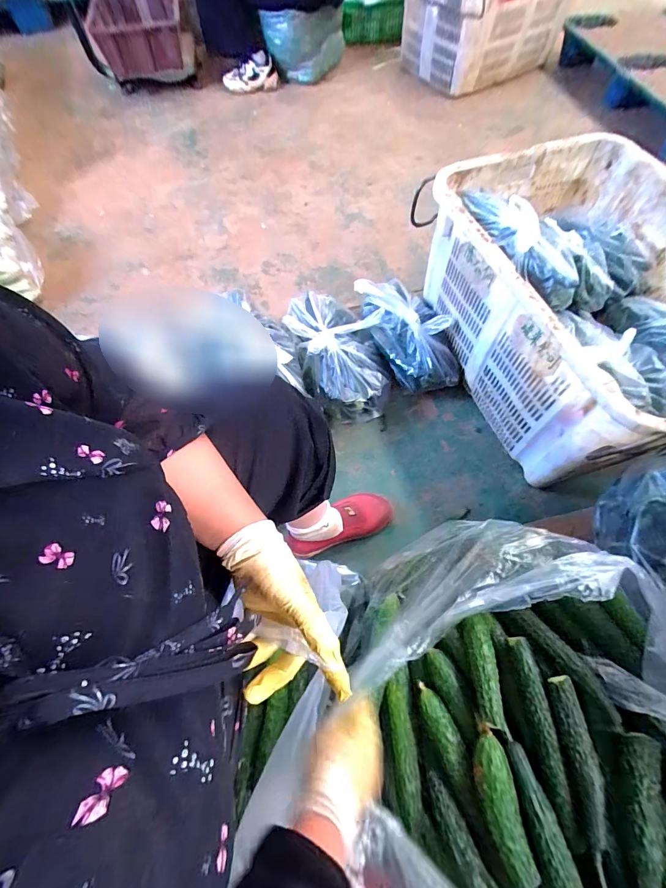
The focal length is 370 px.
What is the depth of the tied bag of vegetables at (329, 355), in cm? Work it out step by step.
Edge pixels: (312, 291), (359, 420)
Real size ≈ 34.1 cm
Apparent size = √((359 − 312)² + (420 − 291)²) = 137 px
Depth = focal length × real size / apparent size = 370 × 34.1 / 137 = 92.1 cm
